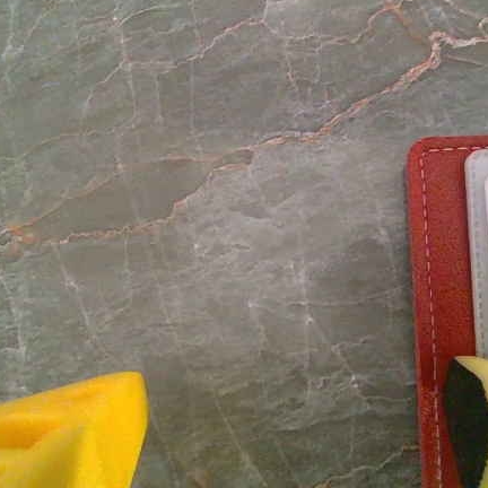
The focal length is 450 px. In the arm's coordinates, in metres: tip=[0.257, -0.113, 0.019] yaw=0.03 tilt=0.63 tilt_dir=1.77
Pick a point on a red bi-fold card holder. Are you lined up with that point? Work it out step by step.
Red bi-fold card holder: pixel (436, 159)
Spot straight below the gripper: (302, 372)
Error right in the picture ≈ 0.033 m
Error up in the picture ≈ 0.049 m
Picture right, in the arm's axes = (cos(yaw), sin(yaw)) = (cos(0.03), sin(0.03)) = (1.000, 0.030)
Picture up, in the arm's axes = (-sin(yaw), cos(yaw)) = (-0.030, 1.000)
Move = error right × picture right + error up × picture up = 0.033 × (1.000, 0.030) + 0.049 × (-0.030, 1.000) = (0.032, 0.050) m
Goal = tip + move = (0.257, -0.113) + (0.032, 0.050) = (0.289, -0.063) m
Length of the move = √(0.032² + 0.050²) = 0.059 m
Lined up (within 0.02 m)? 0.059 ≥ 0.02, so no
